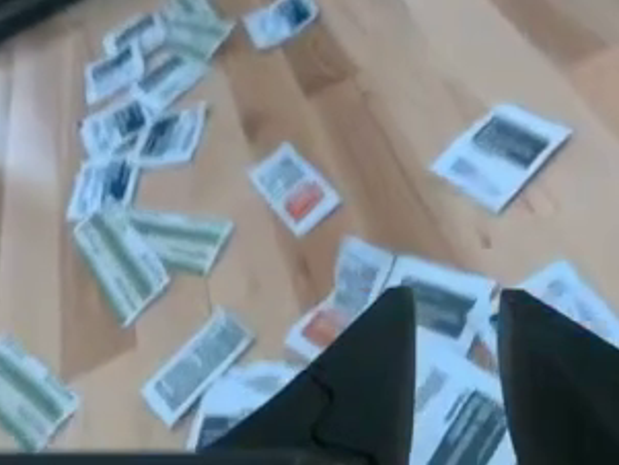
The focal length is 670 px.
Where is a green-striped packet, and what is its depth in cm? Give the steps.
Pixel: (120, 258)
Edge pixels: (97, 278), (150, 248)
Span in the image = √((150 - 97)² + (278 - 248)²) = 61 px
Actual span ≈ 3.6 cm
Depth = focal length × actual span / span in the image = 670 × 3.6 / 61 = 39.5 cm
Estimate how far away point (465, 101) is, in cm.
37.0
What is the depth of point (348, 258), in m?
0.328
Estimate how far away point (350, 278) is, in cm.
32.0
